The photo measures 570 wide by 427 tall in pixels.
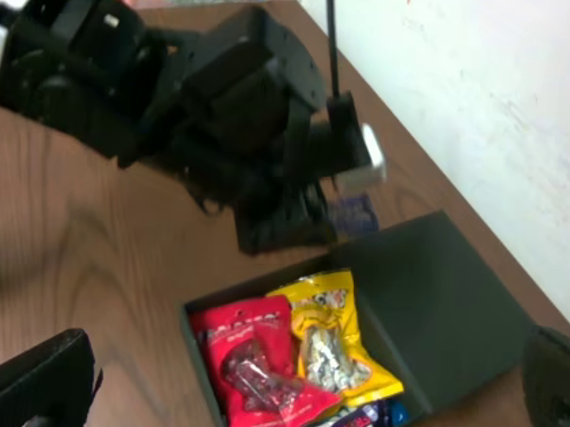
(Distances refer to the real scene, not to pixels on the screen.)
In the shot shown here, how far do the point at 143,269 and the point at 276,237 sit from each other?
285mm

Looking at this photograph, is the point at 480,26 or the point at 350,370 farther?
the point at 480,26

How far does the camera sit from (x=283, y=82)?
0.245m

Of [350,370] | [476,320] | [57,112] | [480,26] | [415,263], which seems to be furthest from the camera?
[480,26]

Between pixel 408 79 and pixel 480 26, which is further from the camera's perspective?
pixel 408 79

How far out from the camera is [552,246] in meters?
0.631

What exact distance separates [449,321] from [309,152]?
10.95 inches

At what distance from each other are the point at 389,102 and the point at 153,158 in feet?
2.298

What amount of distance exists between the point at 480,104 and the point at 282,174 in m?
0.499

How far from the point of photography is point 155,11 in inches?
36.75

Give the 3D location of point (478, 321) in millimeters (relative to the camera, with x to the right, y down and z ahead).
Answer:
(216, 121, 488)

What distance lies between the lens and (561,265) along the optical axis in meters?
0.625

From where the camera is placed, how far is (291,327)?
1.607ft

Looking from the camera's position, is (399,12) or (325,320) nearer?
(325,320)

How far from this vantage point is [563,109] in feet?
1.879

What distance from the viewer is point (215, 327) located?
0.470 meters

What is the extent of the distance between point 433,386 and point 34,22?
43.7 cm

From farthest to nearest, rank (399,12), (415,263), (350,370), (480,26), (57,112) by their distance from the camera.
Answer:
(399,12)
(480,26)
(415,263)
(350,370)
(57,112)

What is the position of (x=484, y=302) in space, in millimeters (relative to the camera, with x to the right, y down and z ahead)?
(232, 103, 505)

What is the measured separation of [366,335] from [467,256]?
0.557 feet

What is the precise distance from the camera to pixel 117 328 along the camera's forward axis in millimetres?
512

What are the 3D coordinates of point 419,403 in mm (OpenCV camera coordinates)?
(131, 184, 428)

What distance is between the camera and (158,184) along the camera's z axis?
64.6 centimetres
